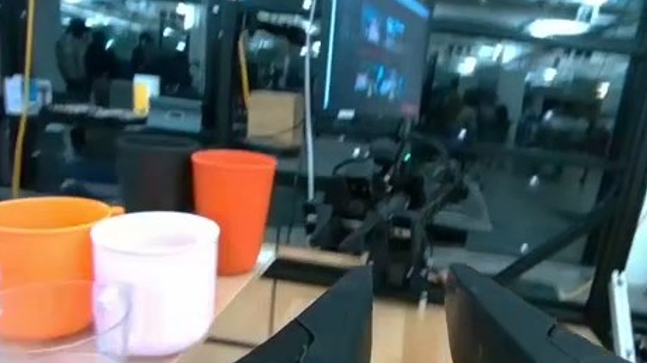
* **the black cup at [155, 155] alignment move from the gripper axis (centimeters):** left 22.6; down 4.9
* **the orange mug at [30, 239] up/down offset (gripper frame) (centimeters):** down 7.1
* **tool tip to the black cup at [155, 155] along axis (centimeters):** 34.7
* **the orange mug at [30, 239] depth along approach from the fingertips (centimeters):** 18.9
